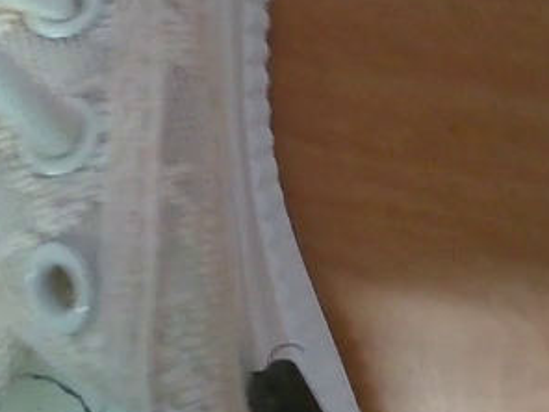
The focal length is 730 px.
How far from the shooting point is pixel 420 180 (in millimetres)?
134

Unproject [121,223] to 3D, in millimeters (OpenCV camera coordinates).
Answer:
(-18, 2, 86)

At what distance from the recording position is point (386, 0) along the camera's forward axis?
0.420 ft

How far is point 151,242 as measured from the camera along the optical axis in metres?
0.085

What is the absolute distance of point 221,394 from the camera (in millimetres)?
79

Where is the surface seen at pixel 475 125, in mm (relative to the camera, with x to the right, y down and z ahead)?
(35, -14, 130)

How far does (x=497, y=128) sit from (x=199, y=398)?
0.252 feet

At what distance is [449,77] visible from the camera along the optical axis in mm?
129

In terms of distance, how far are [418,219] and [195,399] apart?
69mm

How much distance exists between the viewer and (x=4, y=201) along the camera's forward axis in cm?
9.1

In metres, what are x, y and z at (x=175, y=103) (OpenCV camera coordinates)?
(-0.013, -0.013, 0.091)

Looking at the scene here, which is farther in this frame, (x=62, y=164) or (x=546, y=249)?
(x=546, y=249)

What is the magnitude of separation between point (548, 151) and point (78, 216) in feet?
0.271

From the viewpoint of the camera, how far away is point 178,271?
3.31 inches

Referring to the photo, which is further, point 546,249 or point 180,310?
point 546,249

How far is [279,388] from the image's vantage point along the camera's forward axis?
81 millimetres

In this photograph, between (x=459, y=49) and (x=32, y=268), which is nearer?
(x=32, y=268)

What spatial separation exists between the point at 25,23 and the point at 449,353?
9.6 cm

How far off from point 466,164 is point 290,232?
0.034 metres

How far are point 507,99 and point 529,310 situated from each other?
3.8 cm

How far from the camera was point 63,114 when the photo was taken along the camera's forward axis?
0.292 ft
